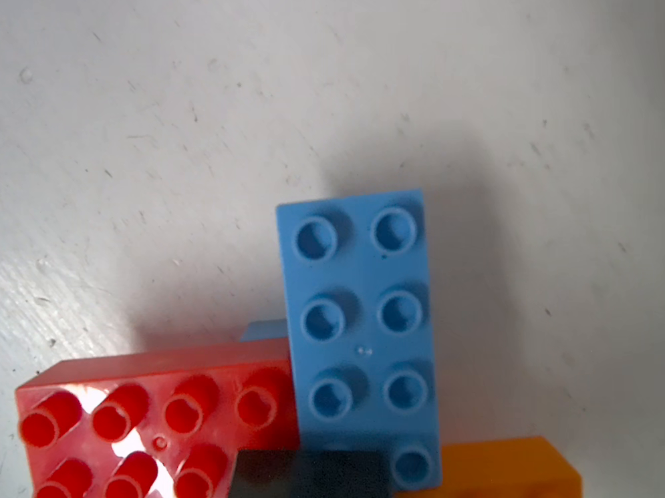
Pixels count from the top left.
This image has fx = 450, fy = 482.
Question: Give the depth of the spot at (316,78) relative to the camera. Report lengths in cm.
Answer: about 12.8 cm

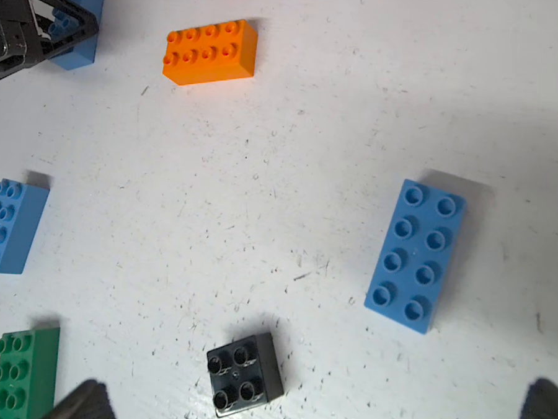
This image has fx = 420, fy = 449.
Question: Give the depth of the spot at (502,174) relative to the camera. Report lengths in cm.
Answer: about 20.6 cm

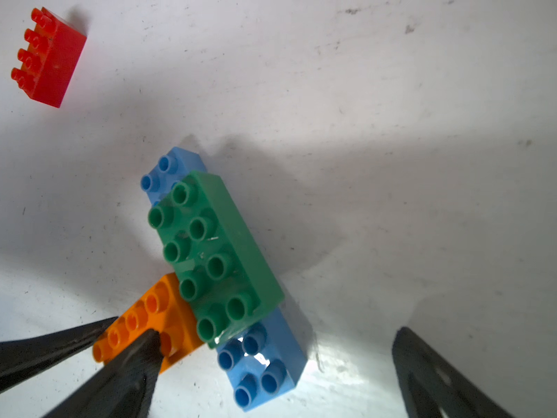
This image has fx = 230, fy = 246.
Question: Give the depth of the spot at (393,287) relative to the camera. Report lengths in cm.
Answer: about 10.6 cm

